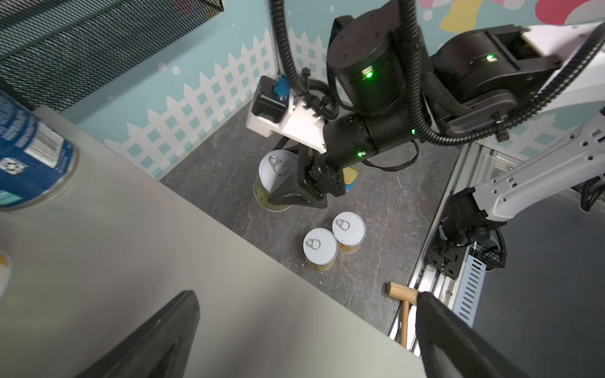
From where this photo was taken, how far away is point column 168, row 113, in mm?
Approx. 633mm.
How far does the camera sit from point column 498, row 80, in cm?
Approx. 17.7cm.
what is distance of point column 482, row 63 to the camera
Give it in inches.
Approx. 7.2in.
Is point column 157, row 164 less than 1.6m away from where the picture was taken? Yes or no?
Yes.
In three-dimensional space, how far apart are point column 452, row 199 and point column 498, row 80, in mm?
Approx. 339mm.
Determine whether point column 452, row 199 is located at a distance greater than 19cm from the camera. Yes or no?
Yes.
